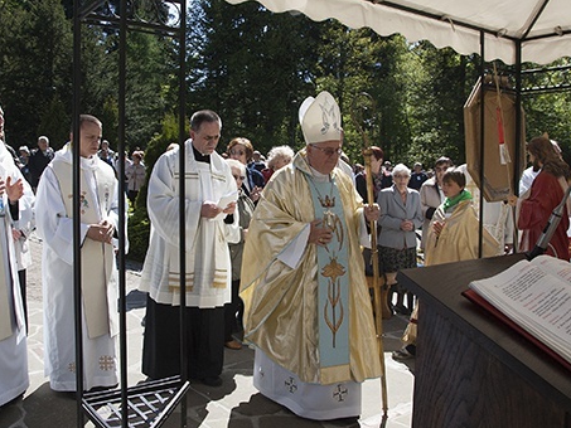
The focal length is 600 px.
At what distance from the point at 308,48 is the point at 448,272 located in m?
30.4

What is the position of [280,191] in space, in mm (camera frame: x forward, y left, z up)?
(4120, 38, 151)

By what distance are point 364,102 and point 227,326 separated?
2.72 metres

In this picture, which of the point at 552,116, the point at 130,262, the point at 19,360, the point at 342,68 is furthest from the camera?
the point at 342,68

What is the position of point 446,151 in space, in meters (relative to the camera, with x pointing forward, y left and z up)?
(27.24, -7.15, 2.77)

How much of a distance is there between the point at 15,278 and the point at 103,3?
2.40 metres

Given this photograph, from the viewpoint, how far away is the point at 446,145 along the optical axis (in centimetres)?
2726

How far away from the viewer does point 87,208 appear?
13.9 feet

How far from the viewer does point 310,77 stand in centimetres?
3214

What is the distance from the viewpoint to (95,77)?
85.3 feet

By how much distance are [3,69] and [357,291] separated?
1014 inches

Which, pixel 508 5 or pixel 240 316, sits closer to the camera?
pixel 508 5

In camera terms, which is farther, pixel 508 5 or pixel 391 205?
pixel 391 205

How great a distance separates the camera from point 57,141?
80.0ft

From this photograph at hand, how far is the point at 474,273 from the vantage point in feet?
6.86

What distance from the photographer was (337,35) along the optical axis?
3038cm

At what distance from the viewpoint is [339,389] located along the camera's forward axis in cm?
394

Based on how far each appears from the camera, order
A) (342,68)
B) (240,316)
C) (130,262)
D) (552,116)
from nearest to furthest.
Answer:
(240,316), (130,262), (552,116), (342,68)

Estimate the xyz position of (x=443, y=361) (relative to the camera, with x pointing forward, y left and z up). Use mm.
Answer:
(1835, -476, -450)

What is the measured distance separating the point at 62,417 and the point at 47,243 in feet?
3.98

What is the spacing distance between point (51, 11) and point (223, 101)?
952 centimetres

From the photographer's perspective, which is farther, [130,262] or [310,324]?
[130,262]

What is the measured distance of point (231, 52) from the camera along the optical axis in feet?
105
